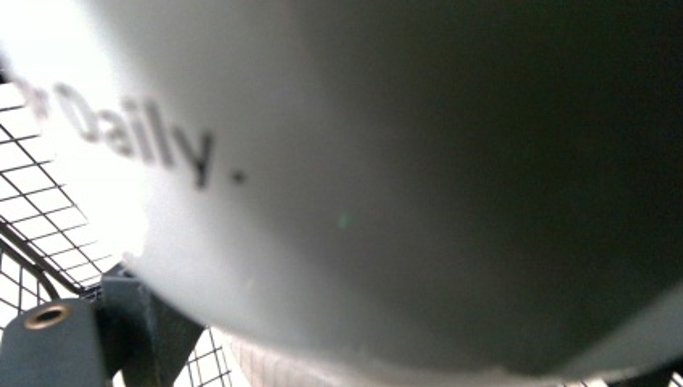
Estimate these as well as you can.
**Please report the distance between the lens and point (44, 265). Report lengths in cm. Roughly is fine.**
The depth is 17 cm.

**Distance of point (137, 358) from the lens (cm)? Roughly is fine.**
I'd estimate 7 cm.

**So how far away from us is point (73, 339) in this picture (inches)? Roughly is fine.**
Looks like 2 in.

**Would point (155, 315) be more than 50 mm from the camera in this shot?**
Yes.

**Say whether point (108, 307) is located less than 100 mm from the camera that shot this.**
Yes.

